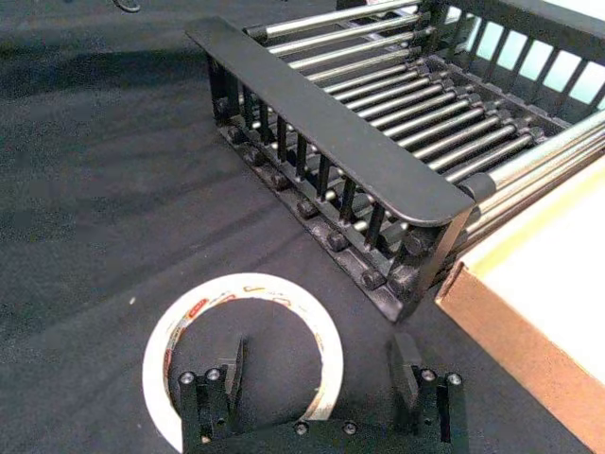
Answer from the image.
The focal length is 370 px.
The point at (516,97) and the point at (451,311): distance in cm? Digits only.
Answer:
23.7
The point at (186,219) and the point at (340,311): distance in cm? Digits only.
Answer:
11.7
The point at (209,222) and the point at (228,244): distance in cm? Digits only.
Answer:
2.3
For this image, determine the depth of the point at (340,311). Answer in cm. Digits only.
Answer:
20.4
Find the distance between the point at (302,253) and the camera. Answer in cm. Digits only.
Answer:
23.0
